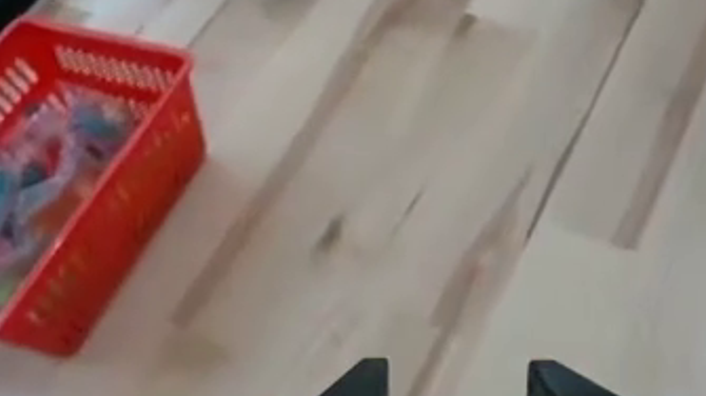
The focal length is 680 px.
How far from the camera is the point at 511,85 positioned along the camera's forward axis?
34.6 cm

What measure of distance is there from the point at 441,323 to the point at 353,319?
38 mm

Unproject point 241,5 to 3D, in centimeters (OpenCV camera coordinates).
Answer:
(-6.5, -11.3, 42.5)

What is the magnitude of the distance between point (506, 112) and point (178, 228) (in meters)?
0.169

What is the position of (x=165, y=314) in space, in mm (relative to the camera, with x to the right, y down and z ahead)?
(-84, 53, 310)

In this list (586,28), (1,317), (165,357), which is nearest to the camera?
(1,317)

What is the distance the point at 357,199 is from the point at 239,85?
0.107 metres

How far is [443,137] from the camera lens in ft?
1.100

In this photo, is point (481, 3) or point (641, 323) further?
point (481, 3)

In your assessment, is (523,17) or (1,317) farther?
(523,17)

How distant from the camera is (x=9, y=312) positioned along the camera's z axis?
258 millimetres

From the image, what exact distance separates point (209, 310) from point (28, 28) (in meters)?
0.171

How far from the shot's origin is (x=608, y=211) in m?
0.293

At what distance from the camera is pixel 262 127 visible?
363 mm

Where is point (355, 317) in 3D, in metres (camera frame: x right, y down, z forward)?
(0.001, 0.051, 0.289)

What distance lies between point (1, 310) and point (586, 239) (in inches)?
9.38

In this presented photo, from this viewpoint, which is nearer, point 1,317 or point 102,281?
point 1,317

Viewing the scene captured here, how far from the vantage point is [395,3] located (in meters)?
0.398

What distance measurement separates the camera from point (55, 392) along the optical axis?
0.978 ft

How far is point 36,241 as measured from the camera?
0.296 m

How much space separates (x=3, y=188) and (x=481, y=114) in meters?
0.218

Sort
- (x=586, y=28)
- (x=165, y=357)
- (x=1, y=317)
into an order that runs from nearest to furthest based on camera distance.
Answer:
(x=1, y=317) < (x=165, y=357) < (x=586, y=28)

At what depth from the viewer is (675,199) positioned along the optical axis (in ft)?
0.949
